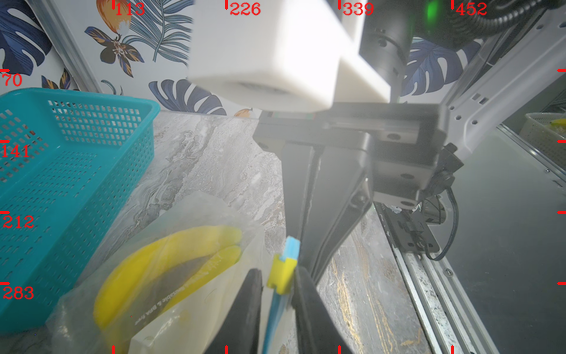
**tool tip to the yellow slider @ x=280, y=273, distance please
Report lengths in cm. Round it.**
1

